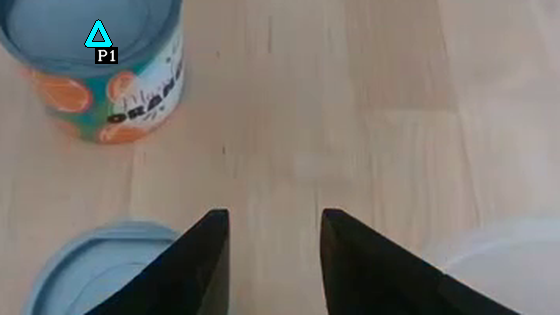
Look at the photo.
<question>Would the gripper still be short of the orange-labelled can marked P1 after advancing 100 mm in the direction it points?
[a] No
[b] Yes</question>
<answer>a</answer>
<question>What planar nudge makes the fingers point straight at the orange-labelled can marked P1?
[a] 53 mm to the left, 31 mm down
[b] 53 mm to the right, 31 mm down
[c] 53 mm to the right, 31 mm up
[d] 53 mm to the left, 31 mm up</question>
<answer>d</answer>
